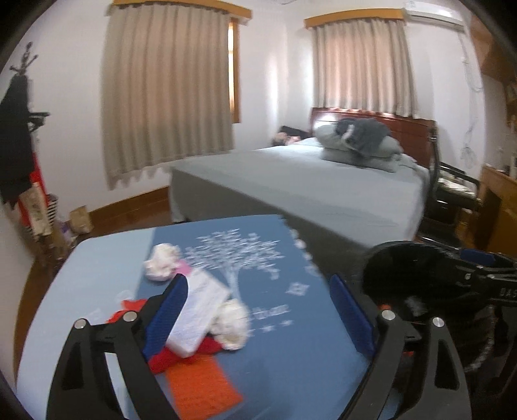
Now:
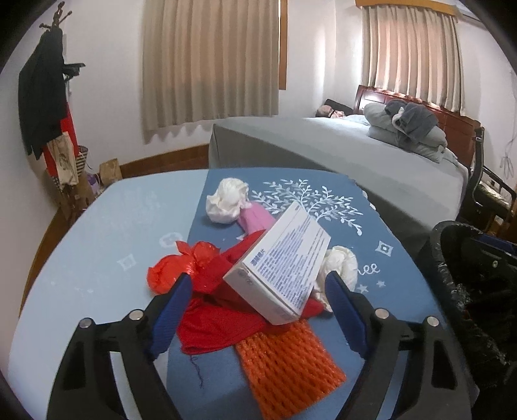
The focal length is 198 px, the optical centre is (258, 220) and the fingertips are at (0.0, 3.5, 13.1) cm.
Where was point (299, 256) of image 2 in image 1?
[194, 311]
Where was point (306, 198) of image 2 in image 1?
[232, 249]
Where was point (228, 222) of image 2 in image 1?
[164, 280]
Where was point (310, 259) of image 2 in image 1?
[203, 313]
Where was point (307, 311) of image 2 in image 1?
[208, 348]
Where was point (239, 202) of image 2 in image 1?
[169, 264]
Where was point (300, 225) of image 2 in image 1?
[198, 287]
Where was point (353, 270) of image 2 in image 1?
[239, 319]
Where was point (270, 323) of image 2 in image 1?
[180, 357]
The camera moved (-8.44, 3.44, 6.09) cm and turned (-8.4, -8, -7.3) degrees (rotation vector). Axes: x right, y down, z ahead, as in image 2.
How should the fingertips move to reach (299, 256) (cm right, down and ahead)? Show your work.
Same point in image 1: (194, 311)
Lens distortion: too large to triangulate
Depth by eye ≈ 15.0 cm
Right of the camera = (x - centre x) · depth / focal length = (299 - 258) · 15.0 / 198 = 3.1 cm
Down from the camera = (y - centre y) · depth / focal length = (256 - 220) · 15.0 / 198 = 2.7 cm
Offset = (right, down, depth) - fingertips = (3.1, 2.7, 15.0) - (0.0, 3.5, 13.1) = (3.1, -0.8, 1.9) cm
Between the fingers? no
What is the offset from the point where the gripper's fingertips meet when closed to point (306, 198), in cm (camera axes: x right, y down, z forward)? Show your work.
Same point in image 1: (232, 249)
Lens distortion: small
With the camera's turn undone = (232, 249) rotated by (8.4, 8, 7.3) degrees = (258, 218)
Parallax in x = 258 - 306 = -48 px
Pixels from centre = 258 - 258 = 0 px
Depth = (focal length · move right - pixels from centre · move ahead) / parallax = (198 · (-8.44) - 0 · 6.09) / (-48) = (-1671.12 - 0) / (-48) = -1671.12 / (-48) = 34.8 cm
Right of the camera ≈ 8.6 cm
Down from the camera ≈ -3.9 cm
Offset = (right, down, depth) - fingertips = (8.6, -3.9, 34.8) - (0.0, 3.5, 13.1) = (8.6, -7.4, 21.7) cm
Between the fingers? no
